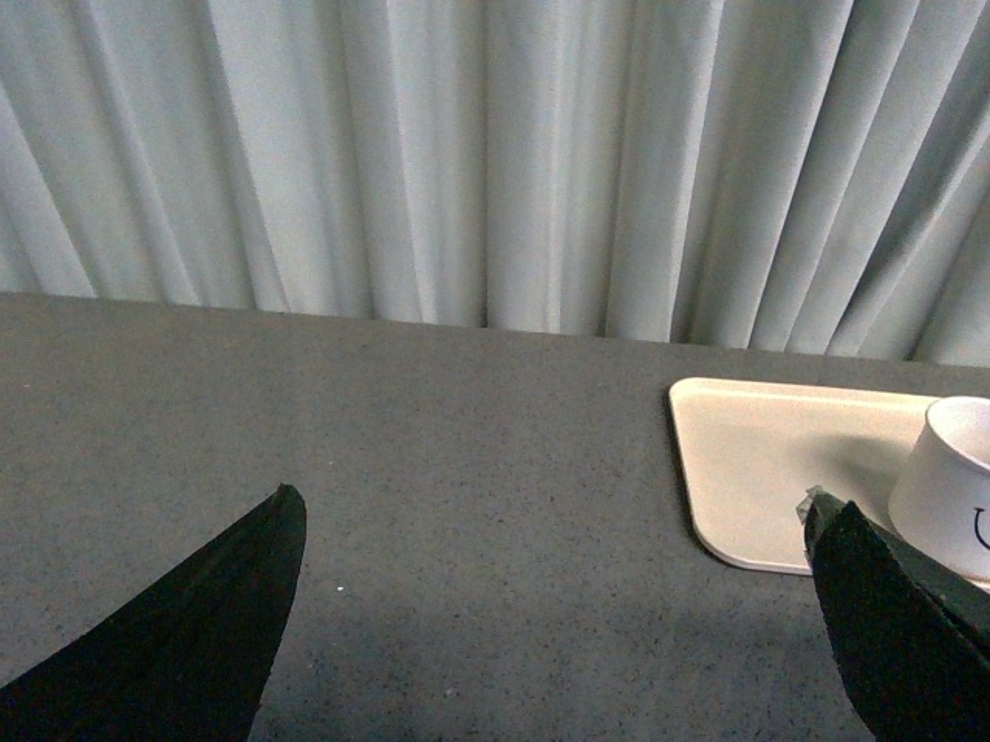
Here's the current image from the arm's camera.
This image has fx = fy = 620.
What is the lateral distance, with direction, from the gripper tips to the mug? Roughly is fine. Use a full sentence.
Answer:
The side-to-side move that centers the gripper on the mug is 26 centimetres right.
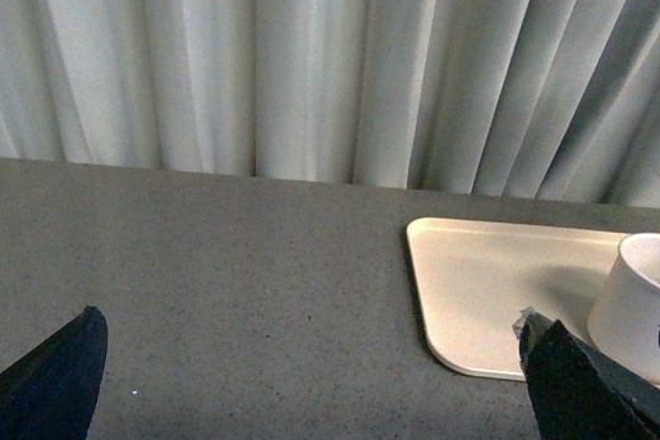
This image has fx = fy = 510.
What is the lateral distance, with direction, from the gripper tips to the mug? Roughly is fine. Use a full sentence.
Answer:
The side-to-side move that centers the gripper on the mug is 26 centimetres right.
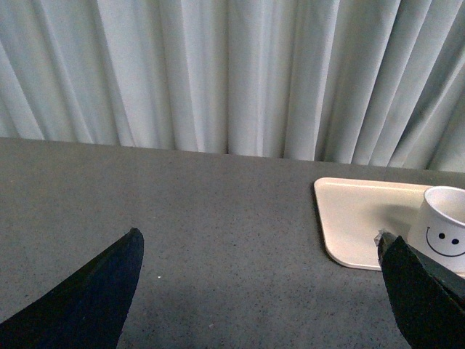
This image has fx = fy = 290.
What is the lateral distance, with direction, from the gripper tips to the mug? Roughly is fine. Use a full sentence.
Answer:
The side-to-side move that centers the gripper on the mug is 26 centimetres right.
